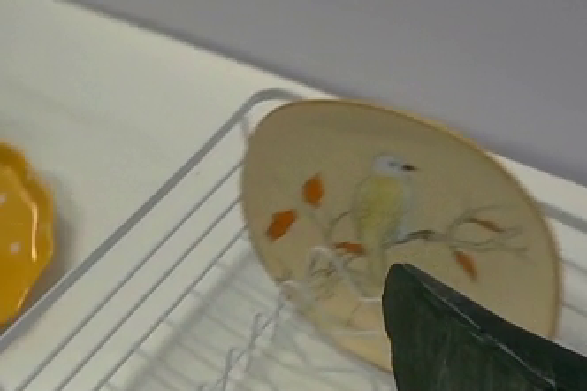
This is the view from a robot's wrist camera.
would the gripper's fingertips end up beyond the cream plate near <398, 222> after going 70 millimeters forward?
no
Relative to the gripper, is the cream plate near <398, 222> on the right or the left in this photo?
right
